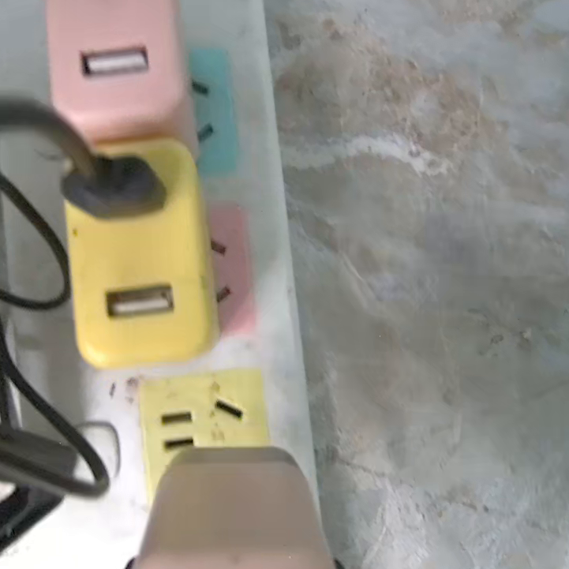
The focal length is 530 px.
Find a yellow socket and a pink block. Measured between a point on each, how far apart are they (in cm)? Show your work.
Yellow socket: pixel (204, 412), depth ≈ 14.5 cm
Pink block: pixel (114, 50), depth ≈ 10.0 cm
Offset in the image plane ≈ 7.5 cm
Depth offset = 14.5 - 10.0 = 4.5 cm
Straight-line distance = √(offset in the image plane² + depth offset²) = √(7.5² + 4.5²) = 8.7 cm
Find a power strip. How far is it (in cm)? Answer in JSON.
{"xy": [222, 3], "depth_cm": 15.2}
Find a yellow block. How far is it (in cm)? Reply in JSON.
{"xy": [142, 256], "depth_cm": 9.8}
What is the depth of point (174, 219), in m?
0.100
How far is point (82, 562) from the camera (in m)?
0.139
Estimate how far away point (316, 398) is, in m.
0.176
